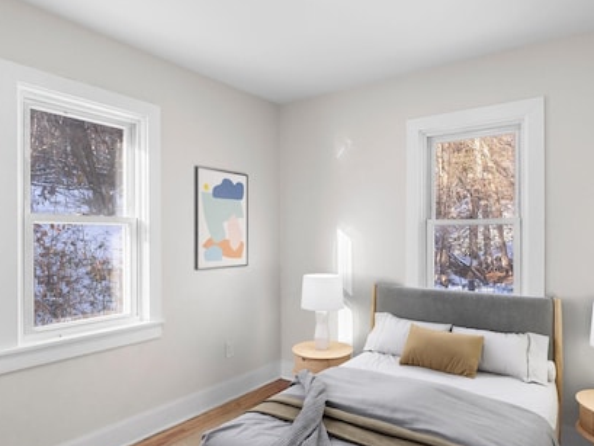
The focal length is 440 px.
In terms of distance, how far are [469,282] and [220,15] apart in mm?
2468

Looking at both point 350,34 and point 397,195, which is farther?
point 397,195

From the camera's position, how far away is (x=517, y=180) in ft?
9.90

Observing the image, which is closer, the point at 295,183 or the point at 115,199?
the point at 115,199

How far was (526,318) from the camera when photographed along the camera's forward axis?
9.02 ft

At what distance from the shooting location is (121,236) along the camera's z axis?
3044 millimetres

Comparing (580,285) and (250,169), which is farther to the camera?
(250,169)

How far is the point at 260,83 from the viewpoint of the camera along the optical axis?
145 inches

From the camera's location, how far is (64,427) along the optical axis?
2.61 meters

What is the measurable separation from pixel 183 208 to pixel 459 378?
2.25 meters

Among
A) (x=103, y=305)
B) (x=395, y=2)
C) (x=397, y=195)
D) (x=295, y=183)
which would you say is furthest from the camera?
(x=295, y=183)

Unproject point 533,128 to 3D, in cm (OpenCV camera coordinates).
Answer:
(157, -62, 285)

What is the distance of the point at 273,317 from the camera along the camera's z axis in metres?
4.15

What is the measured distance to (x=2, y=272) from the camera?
2368 mm

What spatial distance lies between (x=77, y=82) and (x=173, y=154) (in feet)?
2.54

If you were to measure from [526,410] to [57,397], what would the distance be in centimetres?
258

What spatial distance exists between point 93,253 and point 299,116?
217 centimetres

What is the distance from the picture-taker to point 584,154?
268cm

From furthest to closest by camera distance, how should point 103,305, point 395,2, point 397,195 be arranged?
point 397,195 > point 103,305 > point 395,2

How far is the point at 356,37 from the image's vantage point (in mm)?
2839

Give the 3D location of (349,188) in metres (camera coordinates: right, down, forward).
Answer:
(0.46, -0.30, 3.74)

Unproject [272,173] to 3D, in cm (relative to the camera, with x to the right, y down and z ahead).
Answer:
(-23, -46, 415)

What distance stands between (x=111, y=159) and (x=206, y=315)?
54.4 inches
